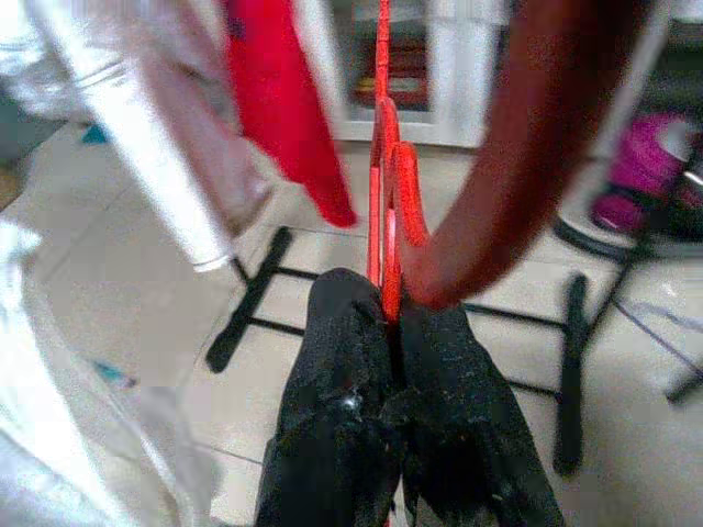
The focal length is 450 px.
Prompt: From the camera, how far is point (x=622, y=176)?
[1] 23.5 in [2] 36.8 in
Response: 2

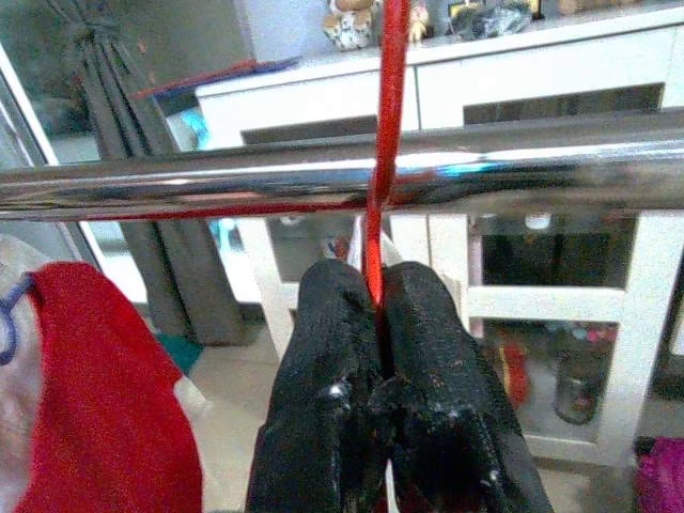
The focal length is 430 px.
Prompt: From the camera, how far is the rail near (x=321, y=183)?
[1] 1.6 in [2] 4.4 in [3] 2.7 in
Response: 2

